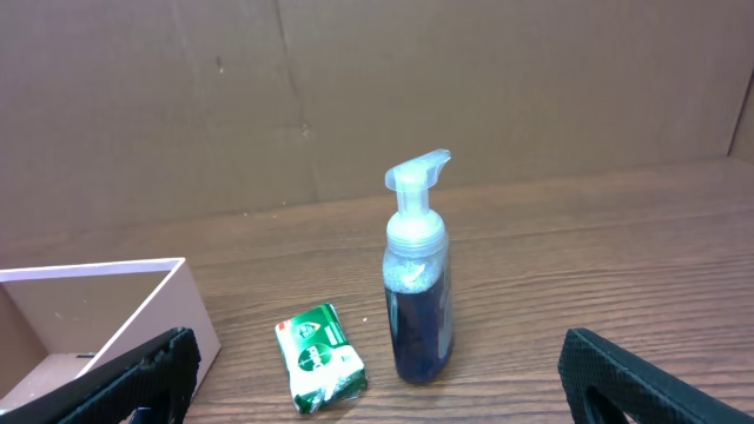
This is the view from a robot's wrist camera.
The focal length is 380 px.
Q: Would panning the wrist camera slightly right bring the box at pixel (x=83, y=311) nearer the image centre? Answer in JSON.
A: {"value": "no"}
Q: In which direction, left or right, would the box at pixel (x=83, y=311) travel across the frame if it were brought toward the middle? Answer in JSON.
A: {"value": "right"}
